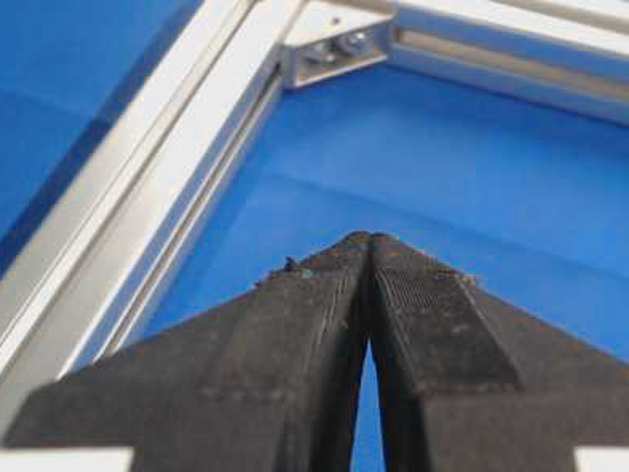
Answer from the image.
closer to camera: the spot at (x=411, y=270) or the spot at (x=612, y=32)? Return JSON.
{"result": "spot at (x=411, y=270)"}
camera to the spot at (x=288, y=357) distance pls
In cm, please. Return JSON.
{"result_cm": 8.9}
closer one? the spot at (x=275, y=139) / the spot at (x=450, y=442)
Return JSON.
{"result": "spot at (x=450, y=442)"}
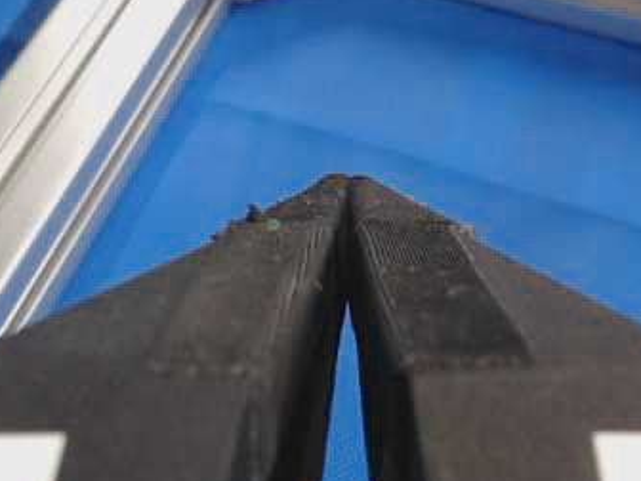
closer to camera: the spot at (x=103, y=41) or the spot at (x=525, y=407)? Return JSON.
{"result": "spot at (x=525, y=407)"}
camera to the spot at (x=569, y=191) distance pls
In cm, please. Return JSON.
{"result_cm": 29.7}
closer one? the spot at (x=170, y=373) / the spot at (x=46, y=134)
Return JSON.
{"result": "spot at (x=170, y=373)"}
